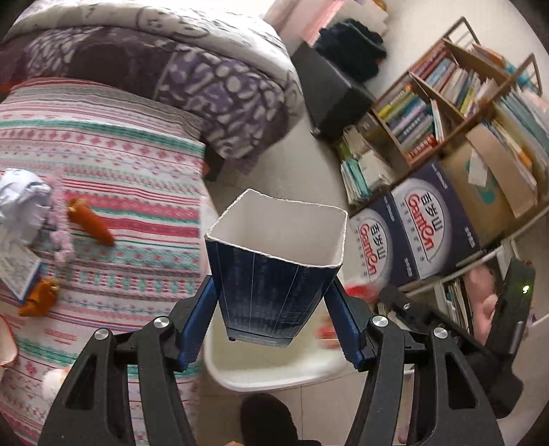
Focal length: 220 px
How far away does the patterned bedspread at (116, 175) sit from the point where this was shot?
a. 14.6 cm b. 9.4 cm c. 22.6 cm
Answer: c
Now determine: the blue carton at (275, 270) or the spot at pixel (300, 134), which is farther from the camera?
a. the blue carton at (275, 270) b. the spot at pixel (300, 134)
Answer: b
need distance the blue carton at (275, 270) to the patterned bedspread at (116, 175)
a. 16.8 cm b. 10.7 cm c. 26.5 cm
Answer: c
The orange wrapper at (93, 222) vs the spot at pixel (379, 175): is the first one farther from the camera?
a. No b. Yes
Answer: a
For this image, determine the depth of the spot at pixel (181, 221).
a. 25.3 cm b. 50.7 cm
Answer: a
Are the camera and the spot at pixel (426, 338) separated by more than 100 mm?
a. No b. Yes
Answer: a
